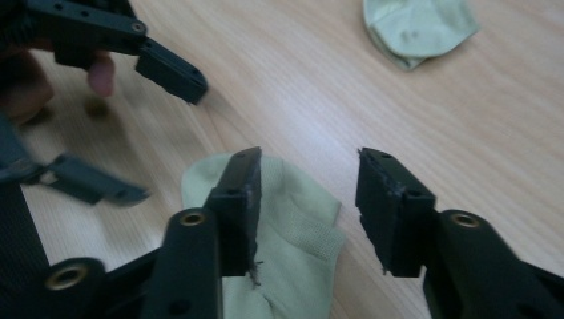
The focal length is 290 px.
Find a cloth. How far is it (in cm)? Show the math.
Location: (418, 28)
Edge pixels: (370, 35), (471, 35)
Apparent size = 471 - 370 = 101 px
Real size ≈ 7.4 cm
Depth = focal length × real size / apparent size = 290 × 7.4 / 101 = 21.2 cm
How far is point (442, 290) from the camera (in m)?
0.064
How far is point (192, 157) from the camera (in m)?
0.188
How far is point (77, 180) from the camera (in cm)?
11.8
